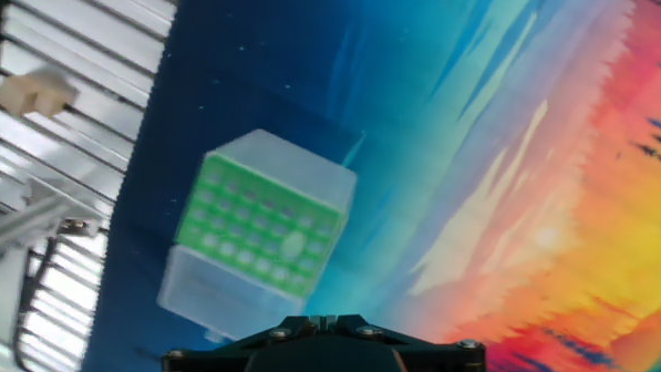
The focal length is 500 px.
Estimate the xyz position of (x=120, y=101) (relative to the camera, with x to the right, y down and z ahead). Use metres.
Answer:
(-0.229, -0.092, 0.547)

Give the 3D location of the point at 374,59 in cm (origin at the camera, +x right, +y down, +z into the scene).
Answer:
(4.3, -12.3, 49.1)

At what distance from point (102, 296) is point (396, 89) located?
1.469 feet

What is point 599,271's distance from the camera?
51.8 cm

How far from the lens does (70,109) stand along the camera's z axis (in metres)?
0.56

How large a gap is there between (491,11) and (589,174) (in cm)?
18.4

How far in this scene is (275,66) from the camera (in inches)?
20.03

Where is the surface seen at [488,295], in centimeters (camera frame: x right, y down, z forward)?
(17.3, 11.9, 54.6)

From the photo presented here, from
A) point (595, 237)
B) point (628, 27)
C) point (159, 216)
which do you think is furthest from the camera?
point (159, 216)

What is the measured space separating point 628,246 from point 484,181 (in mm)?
157

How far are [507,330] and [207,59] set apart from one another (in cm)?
43.6

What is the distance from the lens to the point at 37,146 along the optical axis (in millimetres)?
582

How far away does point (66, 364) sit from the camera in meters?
0.68

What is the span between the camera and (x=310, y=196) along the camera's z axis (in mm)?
408

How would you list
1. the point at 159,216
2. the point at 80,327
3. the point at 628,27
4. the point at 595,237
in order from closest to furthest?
1. the point at 628,27
2. the point at 595,237
3. the point at 159,216
4. the point at 80,327

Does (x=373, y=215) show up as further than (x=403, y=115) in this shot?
Yes

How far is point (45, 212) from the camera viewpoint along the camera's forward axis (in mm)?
577

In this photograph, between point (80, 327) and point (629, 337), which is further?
point (80, 327)

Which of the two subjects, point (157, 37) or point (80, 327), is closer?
point (157, 37)

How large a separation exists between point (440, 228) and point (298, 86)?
0.21 meters

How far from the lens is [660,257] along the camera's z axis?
1.654 ft

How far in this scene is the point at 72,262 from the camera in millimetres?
625

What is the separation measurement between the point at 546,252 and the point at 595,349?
12.7cm
